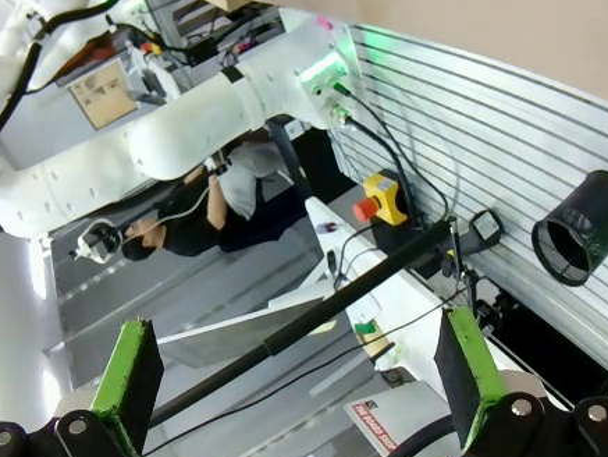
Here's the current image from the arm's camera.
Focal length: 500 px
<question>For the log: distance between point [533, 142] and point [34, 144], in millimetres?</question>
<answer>approx. 5740 millimetres</answer>
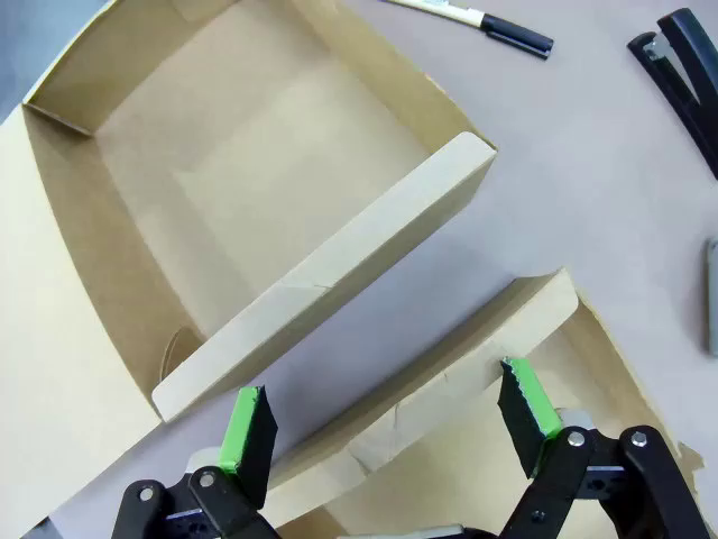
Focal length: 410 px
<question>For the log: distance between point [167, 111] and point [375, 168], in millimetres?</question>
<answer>approx. 164 millimetres</answer>
